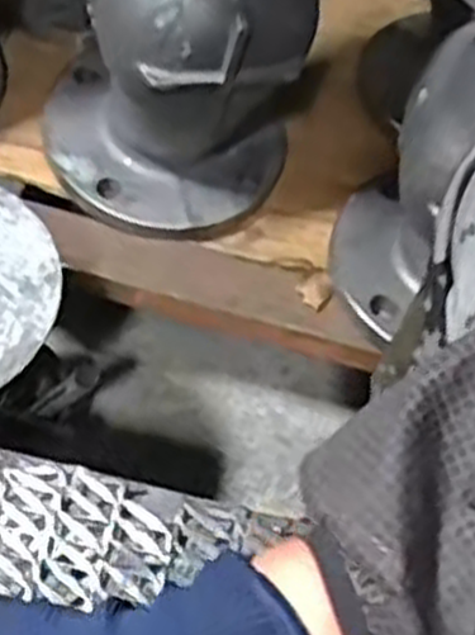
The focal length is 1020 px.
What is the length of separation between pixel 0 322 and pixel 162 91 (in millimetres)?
167

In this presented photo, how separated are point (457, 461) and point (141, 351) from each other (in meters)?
0.535

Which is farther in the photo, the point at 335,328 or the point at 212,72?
the point at 335,328

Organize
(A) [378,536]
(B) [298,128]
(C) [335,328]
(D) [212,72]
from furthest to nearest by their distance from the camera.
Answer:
(B) [298,128] > (C) [335,328] > (D) [212,72] > (A) [378,536]

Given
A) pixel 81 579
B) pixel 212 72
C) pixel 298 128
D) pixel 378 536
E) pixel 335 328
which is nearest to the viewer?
pixel 378 536

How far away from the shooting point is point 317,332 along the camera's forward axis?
2.247 ft

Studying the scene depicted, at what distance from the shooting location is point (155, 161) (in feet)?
2.307

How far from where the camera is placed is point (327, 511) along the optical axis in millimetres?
277

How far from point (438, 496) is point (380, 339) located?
39.7 centimetres

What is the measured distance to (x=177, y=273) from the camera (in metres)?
0.676

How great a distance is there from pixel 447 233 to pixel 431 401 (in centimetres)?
11.1

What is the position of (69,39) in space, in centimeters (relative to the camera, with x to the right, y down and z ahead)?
(-12.9, -21.2, 76.7)

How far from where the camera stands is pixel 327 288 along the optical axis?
0.696 m

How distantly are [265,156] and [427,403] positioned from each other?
48.6 centimetres

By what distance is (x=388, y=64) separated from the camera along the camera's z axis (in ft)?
2.699

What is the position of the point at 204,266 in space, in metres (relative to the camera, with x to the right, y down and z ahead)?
(-0.023, -0.034, 0.687)

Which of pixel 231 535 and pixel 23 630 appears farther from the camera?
pixel 231 535

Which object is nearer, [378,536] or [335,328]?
[378,536]

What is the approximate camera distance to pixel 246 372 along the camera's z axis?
84.0cm

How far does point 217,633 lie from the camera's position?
0.284 m

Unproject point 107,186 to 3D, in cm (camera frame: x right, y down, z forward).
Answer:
(-9.0, -9.0, 69.5)

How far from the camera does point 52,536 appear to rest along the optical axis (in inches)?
20.01

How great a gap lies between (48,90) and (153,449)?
28.0 centimetres
